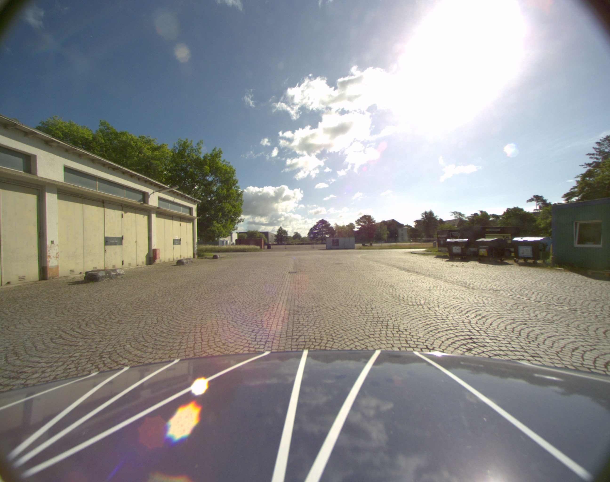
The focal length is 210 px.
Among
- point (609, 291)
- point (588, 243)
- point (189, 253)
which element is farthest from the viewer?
point (189, 253)

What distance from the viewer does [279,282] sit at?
29.7 feet

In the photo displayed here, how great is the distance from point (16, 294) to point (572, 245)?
71.7 ft

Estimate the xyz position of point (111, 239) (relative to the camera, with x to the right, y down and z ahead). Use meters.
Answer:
(-10.40, -0.20, 11.45)

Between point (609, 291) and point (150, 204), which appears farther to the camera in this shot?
point (150, 204)

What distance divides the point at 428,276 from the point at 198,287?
1014 cm

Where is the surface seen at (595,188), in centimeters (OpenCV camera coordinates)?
(3117, -593, 2304)

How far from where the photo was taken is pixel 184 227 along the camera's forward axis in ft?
61.4

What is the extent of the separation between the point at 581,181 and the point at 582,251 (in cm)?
2381

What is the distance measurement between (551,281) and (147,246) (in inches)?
823

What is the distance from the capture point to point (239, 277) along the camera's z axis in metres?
10.4

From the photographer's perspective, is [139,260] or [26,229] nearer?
[26,229]

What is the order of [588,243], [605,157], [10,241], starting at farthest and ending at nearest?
1. [605,157]
2. [588,243]
3. [10,241]

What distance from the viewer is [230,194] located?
24.2 meters

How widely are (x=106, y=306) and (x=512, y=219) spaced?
315ft

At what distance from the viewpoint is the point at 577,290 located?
22.2 ft

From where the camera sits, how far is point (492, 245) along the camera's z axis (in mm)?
13105

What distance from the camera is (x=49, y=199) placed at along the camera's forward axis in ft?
27.9

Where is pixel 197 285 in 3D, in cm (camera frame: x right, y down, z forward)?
(-418, 163, 824)

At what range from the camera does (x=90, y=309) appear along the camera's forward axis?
5406mm

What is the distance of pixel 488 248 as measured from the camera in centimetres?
1327

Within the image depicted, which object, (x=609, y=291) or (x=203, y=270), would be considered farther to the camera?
(x=203, y=270)

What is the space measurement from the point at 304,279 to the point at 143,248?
11260 millimetres
